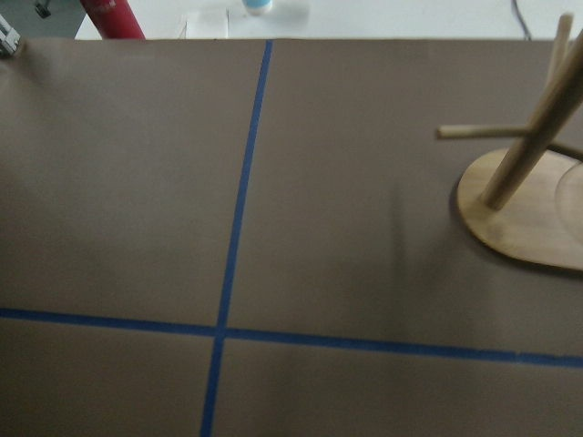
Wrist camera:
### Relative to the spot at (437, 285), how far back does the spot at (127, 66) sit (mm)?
approx. 170 mm

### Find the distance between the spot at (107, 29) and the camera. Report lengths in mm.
approx. 634 mm

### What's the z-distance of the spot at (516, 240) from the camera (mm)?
approx. 401 mm

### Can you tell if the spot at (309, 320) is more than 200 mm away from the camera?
yes

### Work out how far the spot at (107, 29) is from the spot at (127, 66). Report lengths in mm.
approx. 123 mm

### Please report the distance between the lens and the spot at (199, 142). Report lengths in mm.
approx. 497 mm

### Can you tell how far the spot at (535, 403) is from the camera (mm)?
approx. 345 mm

